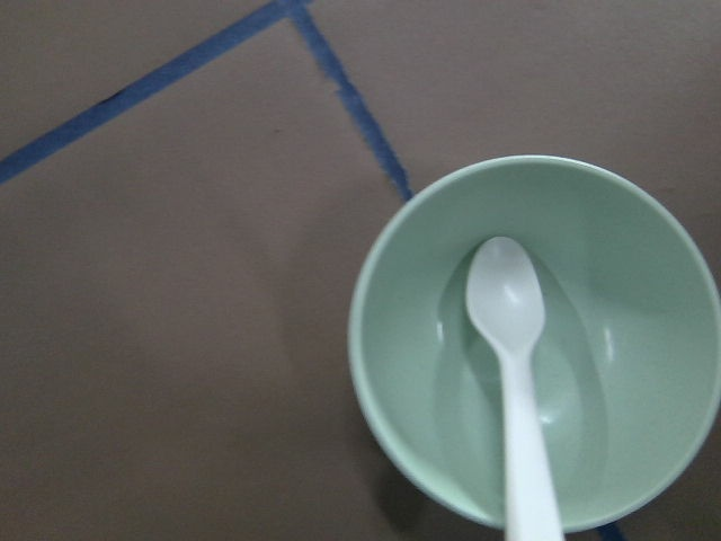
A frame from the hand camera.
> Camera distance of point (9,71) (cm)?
24.3
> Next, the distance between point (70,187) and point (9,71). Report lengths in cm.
6.2
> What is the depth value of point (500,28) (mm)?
245
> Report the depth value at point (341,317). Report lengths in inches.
9.5
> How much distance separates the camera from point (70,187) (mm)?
242
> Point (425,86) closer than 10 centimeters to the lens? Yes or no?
no
